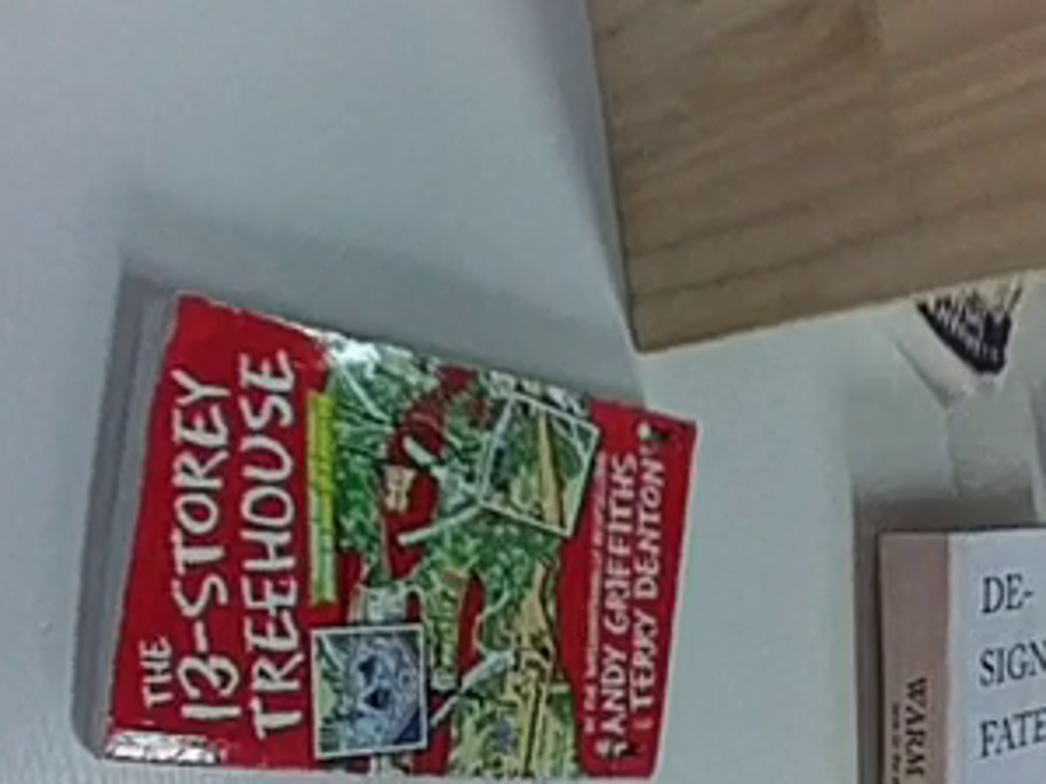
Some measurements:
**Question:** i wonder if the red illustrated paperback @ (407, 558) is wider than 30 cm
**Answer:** no

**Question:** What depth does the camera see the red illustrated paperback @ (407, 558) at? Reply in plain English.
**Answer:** Roughly 35.9 cm from the viewpoint.

